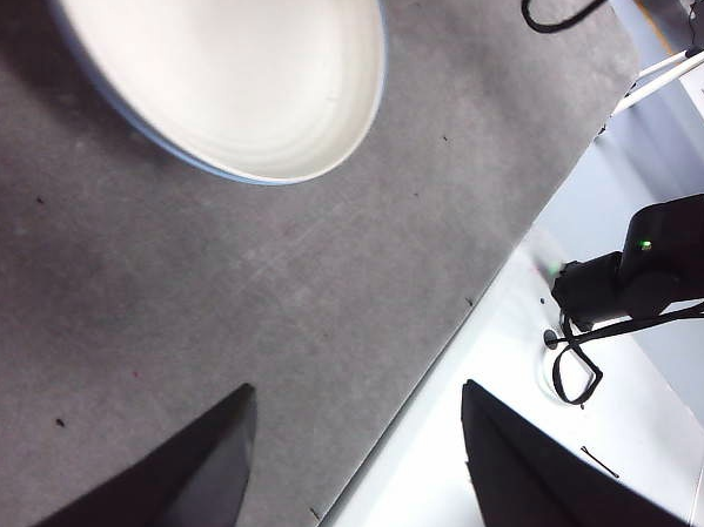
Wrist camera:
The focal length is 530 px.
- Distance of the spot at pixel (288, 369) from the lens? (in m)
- 0.353 m
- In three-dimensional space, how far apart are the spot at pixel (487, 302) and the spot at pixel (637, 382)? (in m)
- 0.226 m
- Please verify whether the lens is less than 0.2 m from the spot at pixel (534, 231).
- No
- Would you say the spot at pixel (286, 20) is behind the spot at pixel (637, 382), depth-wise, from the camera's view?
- No
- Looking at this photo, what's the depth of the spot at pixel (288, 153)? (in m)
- 0.326 m
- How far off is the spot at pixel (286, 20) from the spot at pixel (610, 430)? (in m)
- 0.468 m
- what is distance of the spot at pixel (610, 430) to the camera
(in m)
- 0.519 m
